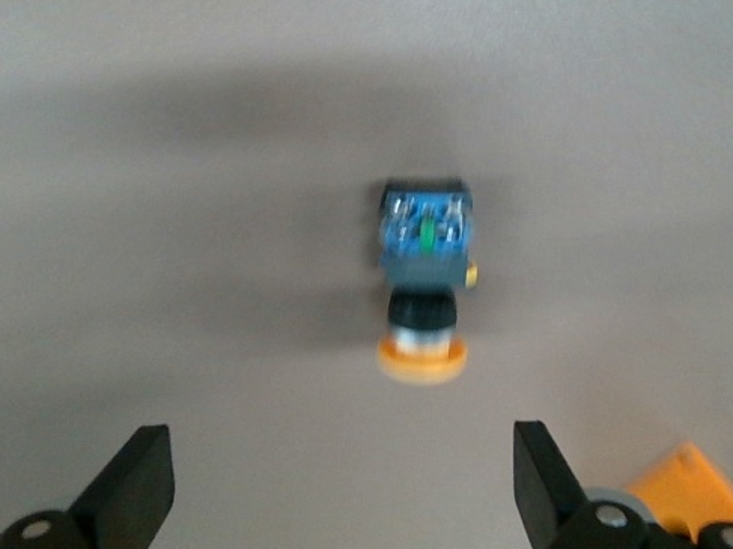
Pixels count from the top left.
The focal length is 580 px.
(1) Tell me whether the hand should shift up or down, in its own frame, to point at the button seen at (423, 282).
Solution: up
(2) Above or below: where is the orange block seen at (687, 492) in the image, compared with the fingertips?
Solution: below
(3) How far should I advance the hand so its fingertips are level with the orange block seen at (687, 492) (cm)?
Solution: 9.3cm
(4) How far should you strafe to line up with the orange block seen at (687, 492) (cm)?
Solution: right: 15.3cm
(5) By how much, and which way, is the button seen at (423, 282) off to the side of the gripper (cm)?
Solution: right: 2.8cm
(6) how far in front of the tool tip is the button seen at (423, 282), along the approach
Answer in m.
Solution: 0.070m
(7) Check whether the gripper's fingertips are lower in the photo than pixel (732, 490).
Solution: no
